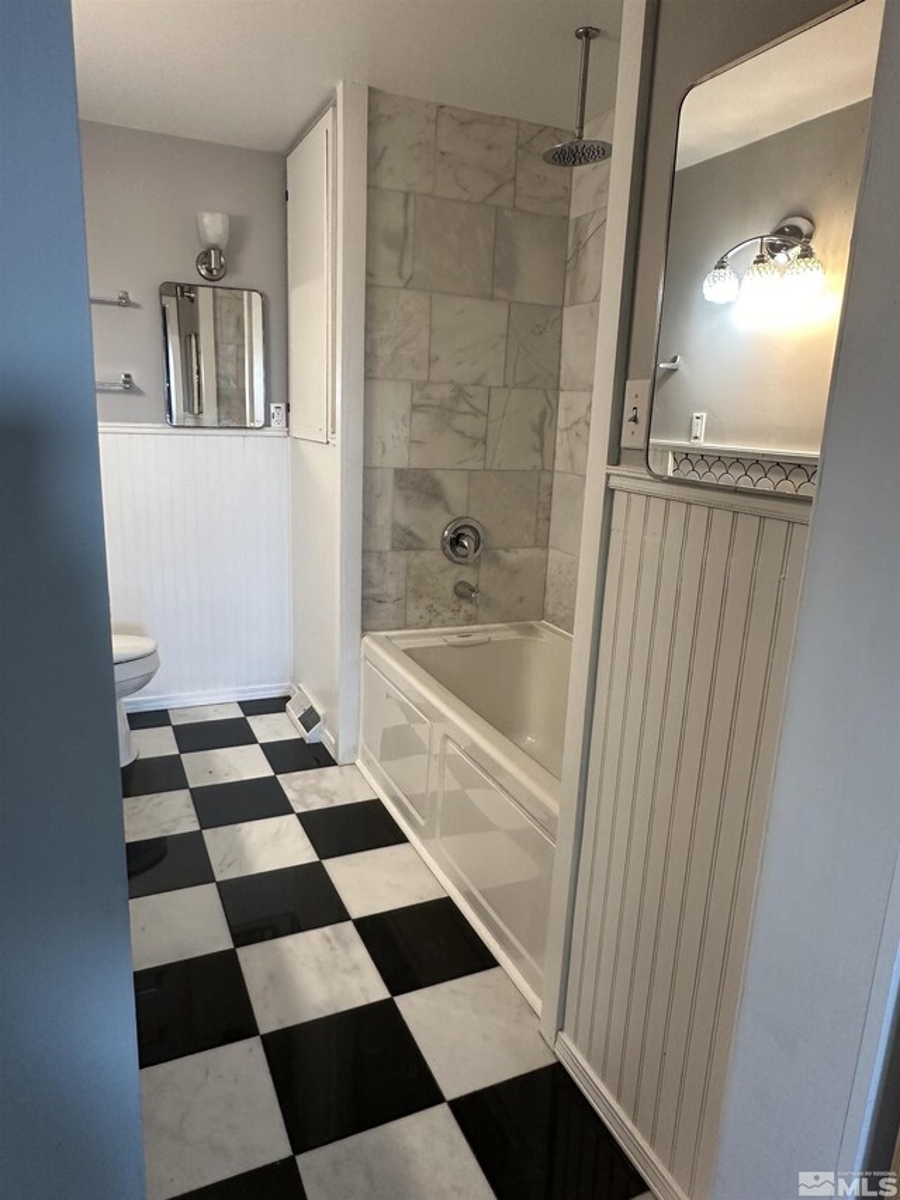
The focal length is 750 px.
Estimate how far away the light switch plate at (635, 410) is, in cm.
137.7
